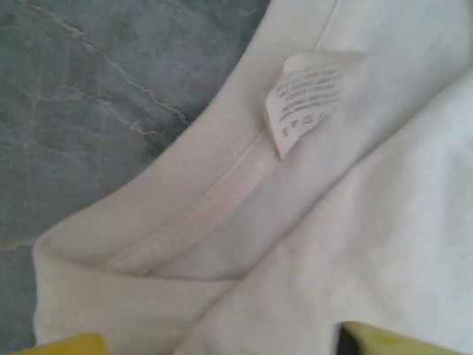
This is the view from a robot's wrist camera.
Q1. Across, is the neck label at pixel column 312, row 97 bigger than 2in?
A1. nope

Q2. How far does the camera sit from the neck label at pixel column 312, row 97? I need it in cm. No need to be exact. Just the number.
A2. 11

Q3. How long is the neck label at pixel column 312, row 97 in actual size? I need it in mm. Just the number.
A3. 35

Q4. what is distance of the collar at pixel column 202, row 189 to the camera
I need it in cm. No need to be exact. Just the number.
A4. 12

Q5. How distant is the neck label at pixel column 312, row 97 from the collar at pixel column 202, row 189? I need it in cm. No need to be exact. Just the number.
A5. 5

